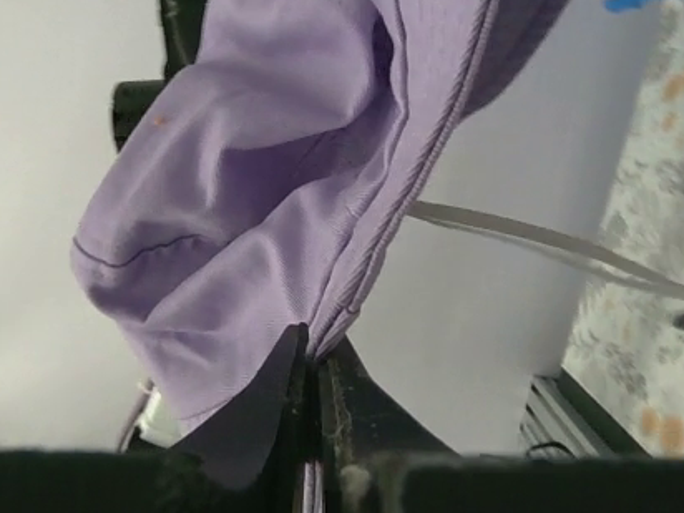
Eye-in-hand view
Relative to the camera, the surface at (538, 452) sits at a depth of 3.4 cm.
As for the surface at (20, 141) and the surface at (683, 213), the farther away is the surface at (20, 141).
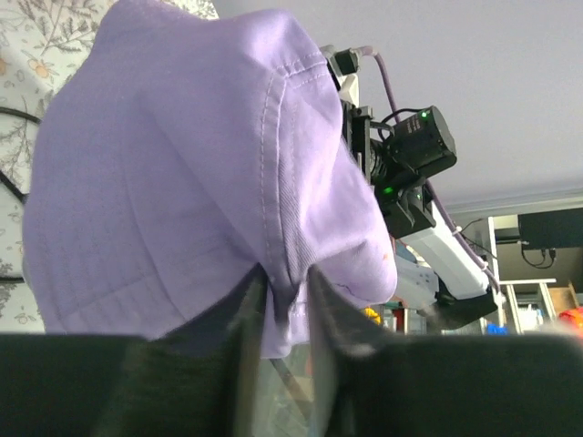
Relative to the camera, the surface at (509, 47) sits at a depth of 58.8 cm.
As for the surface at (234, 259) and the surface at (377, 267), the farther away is the surface at (377, 267).
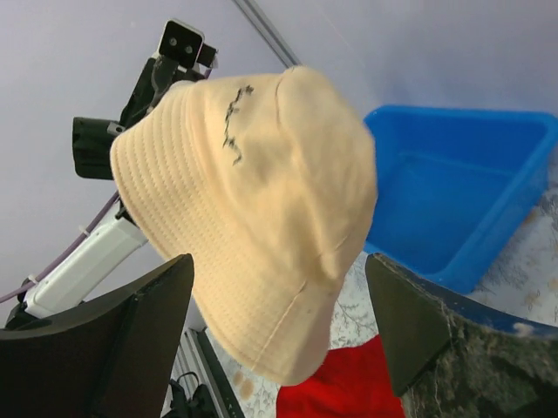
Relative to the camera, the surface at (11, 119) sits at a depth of 64.8 cm.
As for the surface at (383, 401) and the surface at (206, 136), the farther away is the surface at (383, 401).
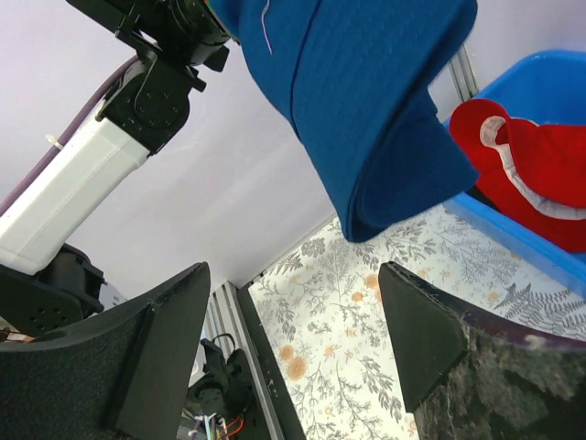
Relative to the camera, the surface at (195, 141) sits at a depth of 69.1 cm.
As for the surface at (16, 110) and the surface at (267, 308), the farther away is the surface at (267, 308).
